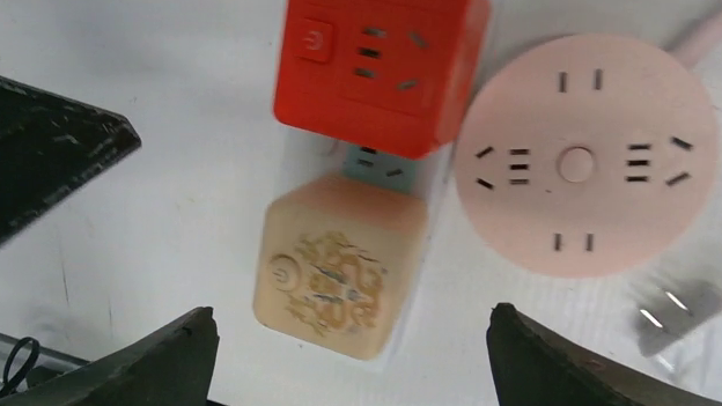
> If the gripper stays where it is, which is farther from its fingertips, the red cube plug @ (374, 51) or the round pink socket @ (584, 155)?
the round pink socket
> From the camera's view, to reach the beige patterned cube plug @ (338, 265), which way must the round pink socket @ (584, 155) travel horizontally?
left
> In this photo, would you say the beige patterned cube plug @ (338, 265) is down or up from the red cube plug @ (374, 51)?
down
